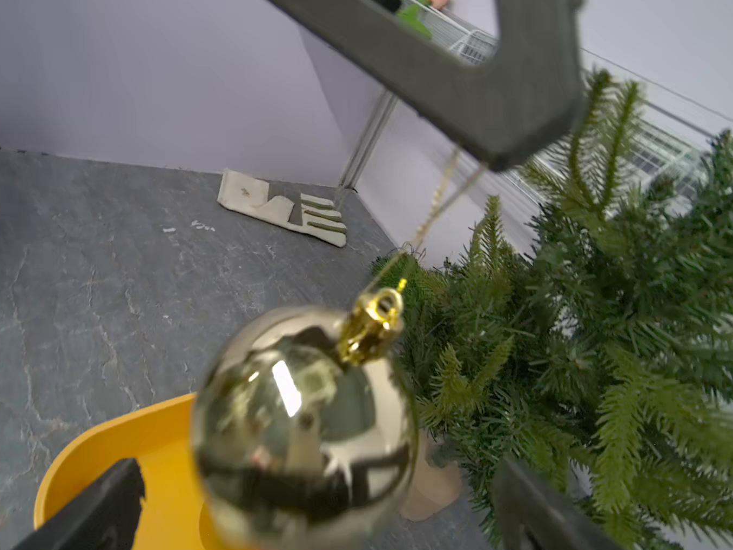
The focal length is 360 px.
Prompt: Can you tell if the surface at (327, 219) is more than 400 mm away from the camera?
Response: Yes.

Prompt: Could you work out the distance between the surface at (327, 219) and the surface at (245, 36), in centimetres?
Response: Around 34.1 cm.

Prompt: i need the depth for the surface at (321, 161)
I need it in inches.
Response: Around 33.7 in.

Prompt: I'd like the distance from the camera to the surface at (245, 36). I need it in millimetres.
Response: Around 598 mm.

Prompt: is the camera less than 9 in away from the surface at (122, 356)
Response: No.

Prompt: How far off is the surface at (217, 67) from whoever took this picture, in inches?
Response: Around 23.7 in.

